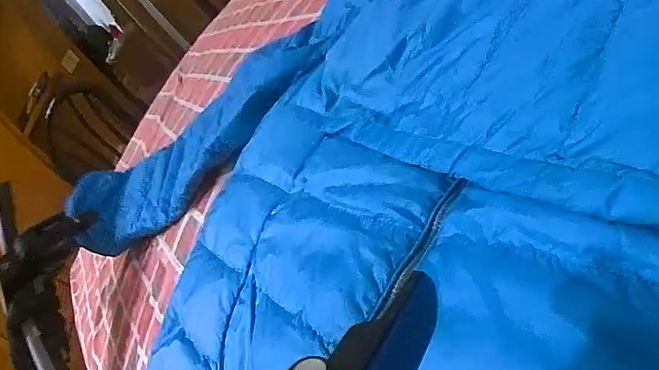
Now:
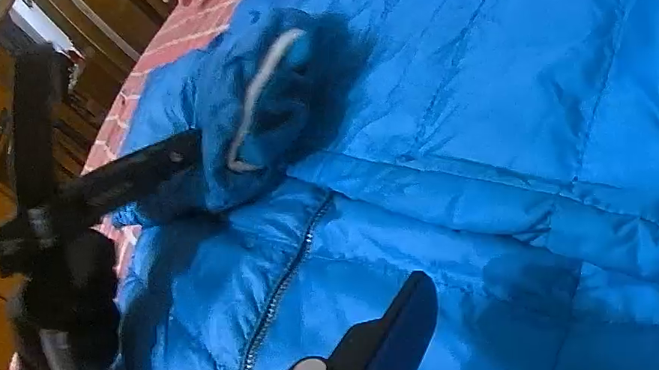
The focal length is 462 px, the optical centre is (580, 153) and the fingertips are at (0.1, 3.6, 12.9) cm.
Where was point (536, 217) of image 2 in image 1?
out of view
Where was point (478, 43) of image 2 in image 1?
[613, 62]
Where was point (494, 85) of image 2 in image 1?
[633, 100]
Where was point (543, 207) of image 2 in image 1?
out of view
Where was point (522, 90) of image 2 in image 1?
out of view
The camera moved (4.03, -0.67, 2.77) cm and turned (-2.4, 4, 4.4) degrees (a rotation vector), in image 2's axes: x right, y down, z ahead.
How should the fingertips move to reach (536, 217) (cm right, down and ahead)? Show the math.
Match in image 1: out of view, so can't triangulate
Estimated depth ≈ 13.4 cm
Right of the camera = (x - centre x) × depth / focal length = (536 - 580) × 13.4 / 462 = -1.3 cm
Down from the camera = (y - centre y) × depth / focal length = (217 - 153) × 13.4 / 462 = 1.9 cm
From the fingertips = (right, down, depth) - fingertips = (-1.3, 1.9, 13.4) - (0.1, 3.6, 12.9) = (-1.4, -1.7, 0.5) cm
Between the fingers? maybe
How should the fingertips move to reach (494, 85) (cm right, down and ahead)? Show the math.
Match in image 1: (633, 100)
Lens distortion: small
Corrected for the turn = (633, 100) rotated by (2.4, -4, -4.4) degrees = (596, 78)
Parallax in x = 596 - 494 = 102 px
Pixels from centre = 596 - 580 = 16 px
Depth = (focal length × move right - pixels from centre × move ahead) / parallax = (462 × 4.03 - 16 × 2.77) / 102 = (1861.86 - 44.32) / 102 = 1817.54 / 102 = 17.8 cm
Right of the camera = (x - centre x) × depth / focal length = (494 - 580) × 17.8 / 462 = -3.3 cm
Down from the camera = (y - centre y) × depth / focal length = (85 - 153) × 17.8 / 462 = -2.6 cm
From the fingertips = (right, down, depth) - fingertips = (-3.3, -2.6, 17.8) - (0.1, 3.6, 12.9) = (-3.4, -6.2, 4.9) cm
Between the fingers? no
